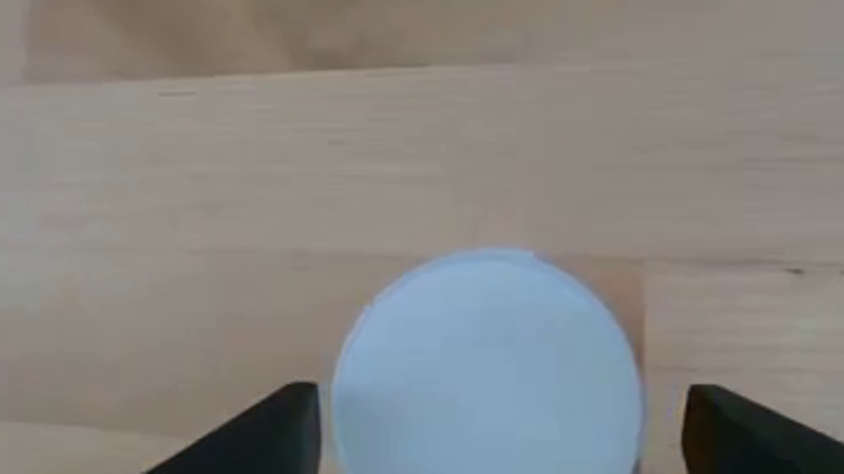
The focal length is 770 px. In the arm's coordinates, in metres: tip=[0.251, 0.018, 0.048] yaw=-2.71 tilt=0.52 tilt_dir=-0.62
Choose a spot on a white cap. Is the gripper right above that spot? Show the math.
White cap: at (489, 406)
Where the gripper would land: (511, 406)
Gap right in the picture ≈ -0.002 m
Gap up in the picture ≈ 0.000 m
Picture right, in the arm's axes = (cos(yaw), sin(yaw)) = (cos(-2.71), sin(-2.71)) = (-0.908, -0.418)
Picture up, in the arm's axes = (-sin(yaw), cos(yaw)) = (0.418, -0.908)
Move = gap right × picture right + gap up × picture up = -0.002 × (-0.908, -0.418) + 0.000 × (0.418, -0.908) = (0.002, 0.001) m
Target = tip + move = (0.251, 0.018) + (0.002, 0.001) = (0.253, 0.019) m
Distance to move = √(0.002² + 0.001²) = 0.002 m
Lined up (within 0.02 m)? 0.002 < 0.02, so yes
